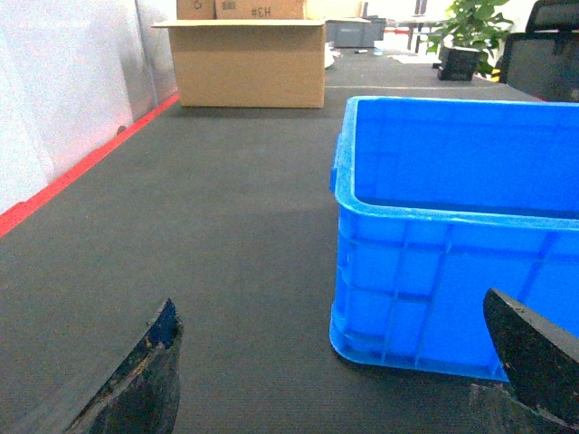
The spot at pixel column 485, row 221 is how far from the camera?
Approximately 9.0 in.
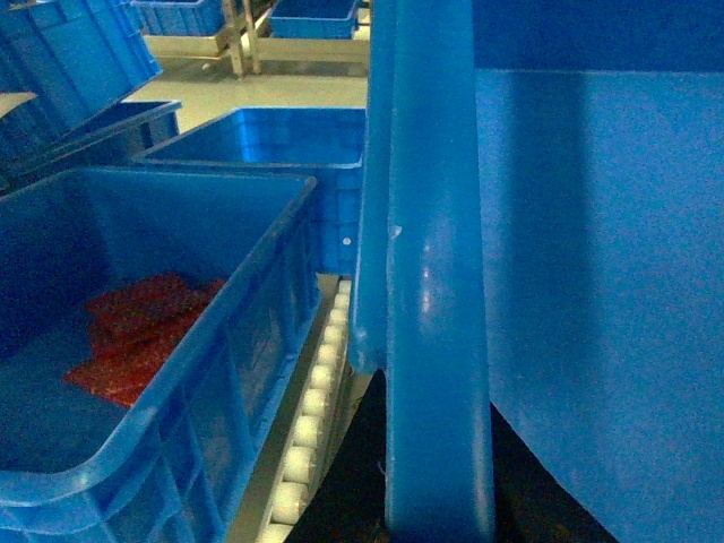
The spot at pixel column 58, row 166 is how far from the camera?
Approximately 25.9 in.
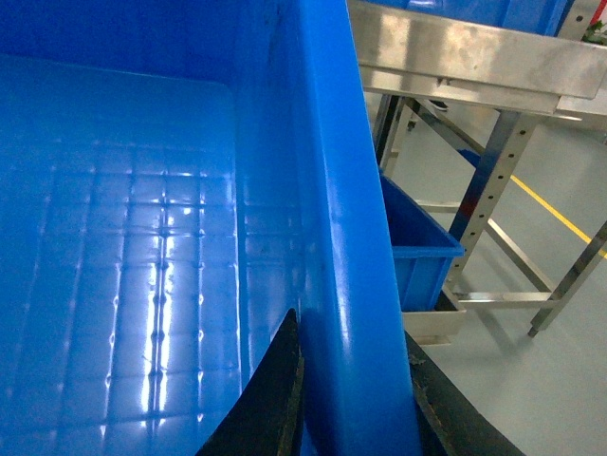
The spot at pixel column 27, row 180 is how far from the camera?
Approximately 9.0 in.
